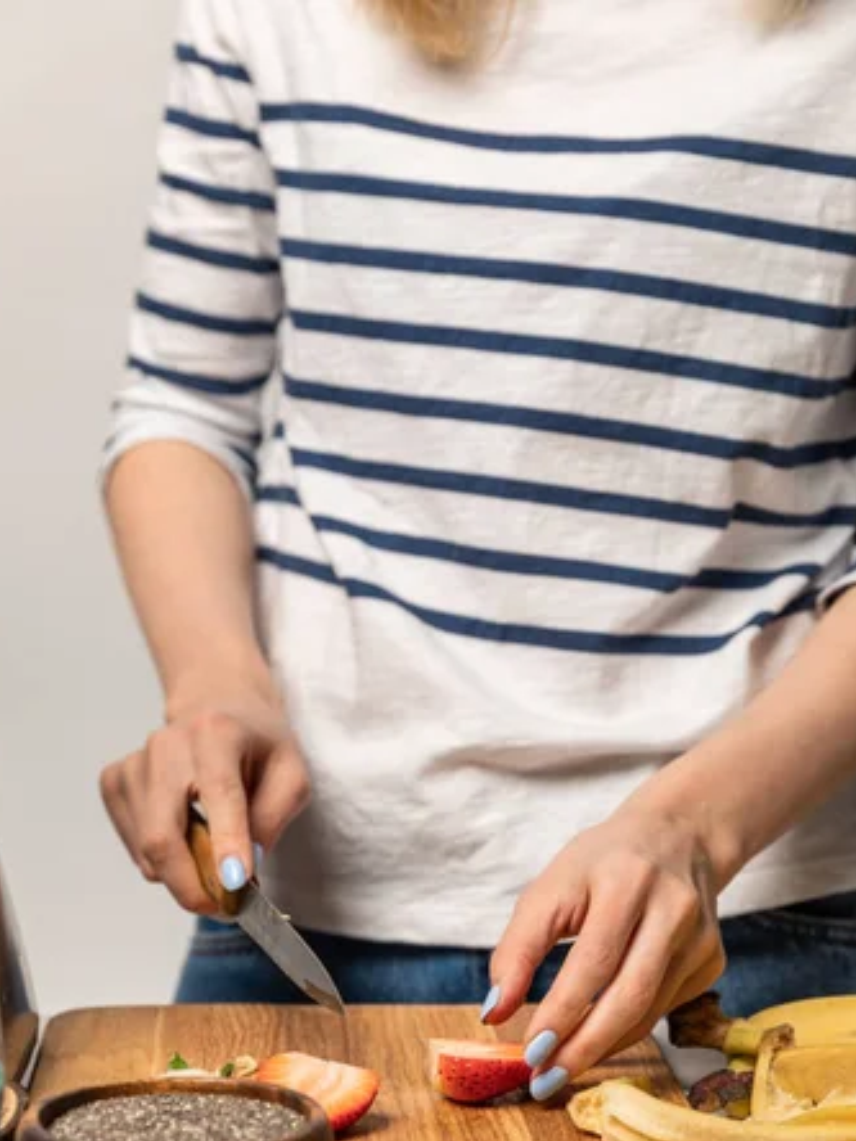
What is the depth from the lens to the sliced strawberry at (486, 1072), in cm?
138.0
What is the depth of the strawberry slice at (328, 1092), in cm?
135.2
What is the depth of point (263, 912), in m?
1.45
